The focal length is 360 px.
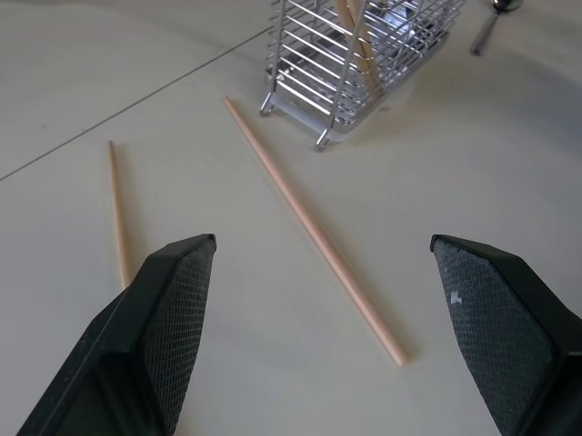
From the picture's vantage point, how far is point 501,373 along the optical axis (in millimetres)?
71

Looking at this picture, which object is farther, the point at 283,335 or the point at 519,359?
the point at 283,335

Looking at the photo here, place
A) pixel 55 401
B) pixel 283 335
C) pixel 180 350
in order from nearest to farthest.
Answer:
1. pixel 55 401
2. pixel 180 350
3. pixel 283 335

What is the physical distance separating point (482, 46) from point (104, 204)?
417 mm

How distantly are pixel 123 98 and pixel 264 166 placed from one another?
0.424 ft

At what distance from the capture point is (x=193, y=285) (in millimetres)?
86

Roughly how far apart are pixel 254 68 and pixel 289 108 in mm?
69

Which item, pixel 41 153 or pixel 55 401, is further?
pixel 41 153

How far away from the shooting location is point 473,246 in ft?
0.28

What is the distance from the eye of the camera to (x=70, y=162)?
0.792ft

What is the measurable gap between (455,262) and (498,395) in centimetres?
3.1

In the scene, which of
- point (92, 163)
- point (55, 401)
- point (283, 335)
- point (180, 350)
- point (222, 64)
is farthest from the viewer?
point (222, 64)

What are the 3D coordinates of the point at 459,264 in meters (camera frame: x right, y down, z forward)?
(0.042, 0.011, 0.088)

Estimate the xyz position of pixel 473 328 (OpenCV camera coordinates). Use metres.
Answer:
(0.043, 0.025, 0.083)

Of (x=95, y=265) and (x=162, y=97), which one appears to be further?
(x=162, y=97)

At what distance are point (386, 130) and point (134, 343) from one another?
281 millimetres

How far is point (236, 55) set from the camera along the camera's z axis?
328 mm

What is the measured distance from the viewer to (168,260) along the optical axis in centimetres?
7.8

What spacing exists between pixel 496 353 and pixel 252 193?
191mm

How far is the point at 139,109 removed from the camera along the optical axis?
0.910 ft

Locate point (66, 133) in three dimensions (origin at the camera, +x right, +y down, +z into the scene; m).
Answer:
(-0.159, -0.062, 0.255)

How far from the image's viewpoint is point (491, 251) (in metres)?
0.08

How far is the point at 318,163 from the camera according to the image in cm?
26.9
